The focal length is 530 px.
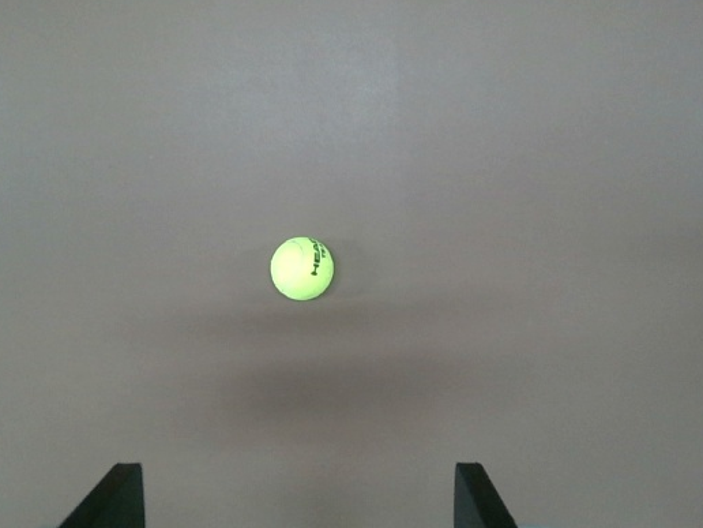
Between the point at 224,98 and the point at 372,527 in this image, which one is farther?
the point at 372,527

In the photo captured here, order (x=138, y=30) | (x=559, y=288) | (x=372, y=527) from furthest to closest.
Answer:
(x=372, y=527) > (x=559, y=288) > (x=138, y=30)

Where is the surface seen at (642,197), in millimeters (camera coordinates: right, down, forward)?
(316, -72, 582)

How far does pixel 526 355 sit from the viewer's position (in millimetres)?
607

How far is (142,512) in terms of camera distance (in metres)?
0.15

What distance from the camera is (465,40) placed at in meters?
0.55

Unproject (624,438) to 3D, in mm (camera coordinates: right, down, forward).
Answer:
(321, 205, 624)

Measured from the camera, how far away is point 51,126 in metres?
0.56

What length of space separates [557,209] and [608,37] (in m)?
0.18

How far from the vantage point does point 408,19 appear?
54.9 centimetres

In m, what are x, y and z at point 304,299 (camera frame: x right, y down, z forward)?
(-0.050, 0.037, 0.555)

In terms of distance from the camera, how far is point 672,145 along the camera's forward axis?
1.884ft

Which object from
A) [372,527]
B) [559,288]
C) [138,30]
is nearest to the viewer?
[138,30]

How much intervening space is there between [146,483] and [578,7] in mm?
717

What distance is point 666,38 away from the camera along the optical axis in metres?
0.56

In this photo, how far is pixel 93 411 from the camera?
23.87 inches

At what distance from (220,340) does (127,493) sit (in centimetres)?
47.1

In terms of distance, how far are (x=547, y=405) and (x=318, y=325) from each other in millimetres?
282

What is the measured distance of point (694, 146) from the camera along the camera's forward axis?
0.57 m

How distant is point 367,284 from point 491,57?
27.2cm

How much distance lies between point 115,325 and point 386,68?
412 millimetres

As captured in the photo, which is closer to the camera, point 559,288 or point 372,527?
point 559,288

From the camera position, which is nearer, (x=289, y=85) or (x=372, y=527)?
(x=289, y=85)
